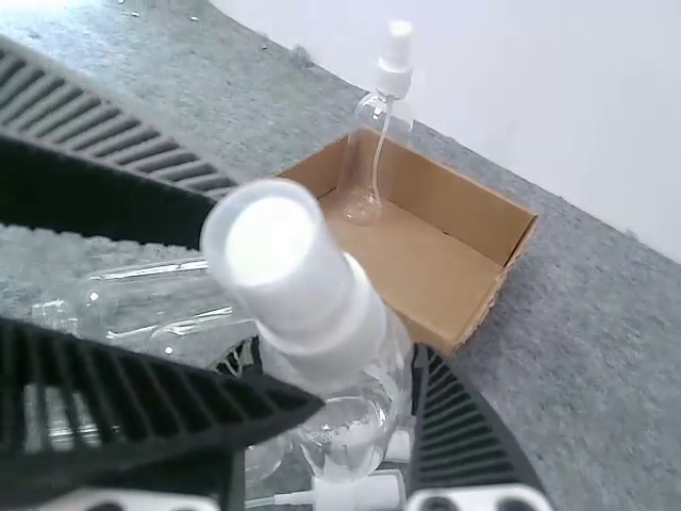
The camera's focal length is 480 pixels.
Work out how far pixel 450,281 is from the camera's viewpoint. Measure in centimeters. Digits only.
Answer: 35.7
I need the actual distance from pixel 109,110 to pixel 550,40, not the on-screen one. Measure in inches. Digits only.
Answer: 17.0
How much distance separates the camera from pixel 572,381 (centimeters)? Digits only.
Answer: 31.6
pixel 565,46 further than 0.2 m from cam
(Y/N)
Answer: Y
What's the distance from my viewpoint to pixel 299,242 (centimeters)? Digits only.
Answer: 6.5
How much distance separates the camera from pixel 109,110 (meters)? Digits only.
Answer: 0.093
